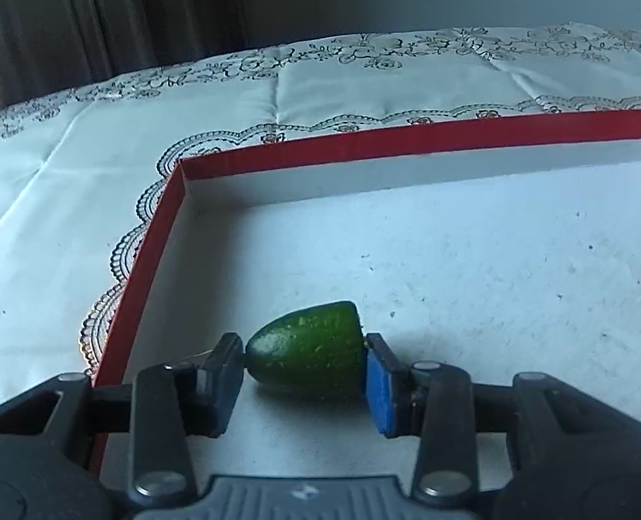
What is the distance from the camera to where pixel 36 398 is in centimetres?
8.3

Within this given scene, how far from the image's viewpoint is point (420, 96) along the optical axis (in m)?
0.367

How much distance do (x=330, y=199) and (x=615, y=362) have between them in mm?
164

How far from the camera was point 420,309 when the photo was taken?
19.3 cm

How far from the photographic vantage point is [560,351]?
0.168 metres

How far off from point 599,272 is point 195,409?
18.3 centimetres

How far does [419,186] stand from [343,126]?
0.103 m

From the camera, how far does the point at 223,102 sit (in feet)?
1.304

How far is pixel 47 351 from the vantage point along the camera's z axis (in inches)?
7.71

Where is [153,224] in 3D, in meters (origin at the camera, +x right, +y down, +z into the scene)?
(-0.074, -0.015, 0.205)

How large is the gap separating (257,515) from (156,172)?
0.294 meters

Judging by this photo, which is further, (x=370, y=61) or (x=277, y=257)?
(x=370, y=61)

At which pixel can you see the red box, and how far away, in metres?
[422,141], 0.249 metres

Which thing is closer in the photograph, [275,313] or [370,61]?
[275,313]

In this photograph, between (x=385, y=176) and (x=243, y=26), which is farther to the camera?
(x=243, y=26)

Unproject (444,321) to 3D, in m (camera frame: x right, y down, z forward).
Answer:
(0.049, 0.025, 0.187)

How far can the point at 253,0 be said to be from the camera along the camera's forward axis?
3.666ft

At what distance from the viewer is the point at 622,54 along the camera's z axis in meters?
0.430
